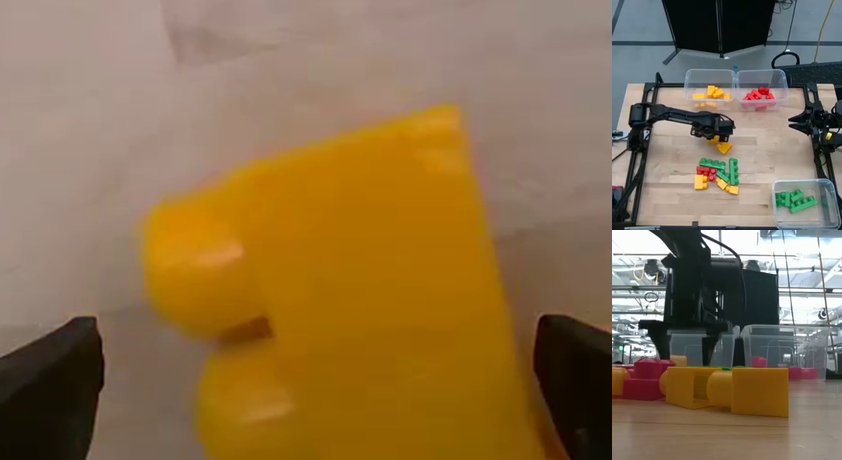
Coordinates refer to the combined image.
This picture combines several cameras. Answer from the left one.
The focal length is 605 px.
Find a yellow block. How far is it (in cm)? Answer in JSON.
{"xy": [369, 310], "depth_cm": 9.8}
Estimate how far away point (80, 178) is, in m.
0.13
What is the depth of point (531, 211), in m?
0.12
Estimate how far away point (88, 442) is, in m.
0.10
